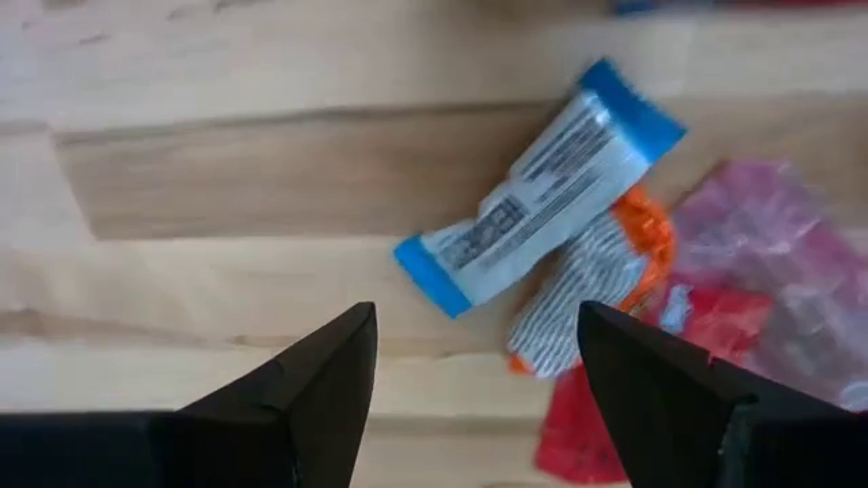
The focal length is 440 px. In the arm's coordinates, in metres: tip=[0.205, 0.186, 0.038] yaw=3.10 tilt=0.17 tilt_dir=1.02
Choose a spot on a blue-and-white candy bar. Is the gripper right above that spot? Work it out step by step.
Blue-and-white candy bar: at (540, 186)
Where the gripper would land: (486, 254)
Gap right in the picture ≈ 0.014 m
Gap up in the picture ≈ 0.023 m
Picture right, in the arm's axes = (cos(yaw), sin(yaw)) = (cos(3.10), sin(3.10)) = (-0.999, 0.042)
Picture up, in the arm's axes = (-sin(yaw), cos(yaw)) = (-0.042, -0.999)
Move = gap right × picture right + gap up × picture up = 0.014 × (-0.999, 0.042) + 0.023 × (-0.042, -0.999) = (-0.015, -0.022) m
Target = tip + move = (0.205, 0.186) + (-0.015, -0.022) = (0.190, 0.164) m
Distance to move = √((-0.015)² + (-0.022)²) = 0.027 m
Lined up (within 0.02 m)? 0.027 ≥ 0.02, so no
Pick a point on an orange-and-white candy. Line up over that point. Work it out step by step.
Orange-and-white candy: at (592, 278)
Where the gripper would land: (486, 254)
Gap right in the picture ≈ 0.033 m
Gap up in the picture ≈ -0.006 m
Picture right, in the arm's axes = (cos(yaw), sin(yaw)) = (cos(3.10), sin(3.10)) = (-0.999, 0.042)
Picture up, in the arm's axes = (-sin(yaw), cos(yaw)) = (-0.042, -0.999)
Move = gap right × picture right + gap up × picture up = 0.033 × (-0.999, 0.042) + (-0.006) × (-0.042, -0.999) = (-0.033, 0.007) m
Target = tip + move = (0.205, 0.186) + (-0.033, 0.007) = (0.172, 0.193) m
Distance to move = √((-0.033)² + 0.007²) = 0.034 m
Lined up before the move (within 0.02 m)? 0.034 ≥ 0.02, so no
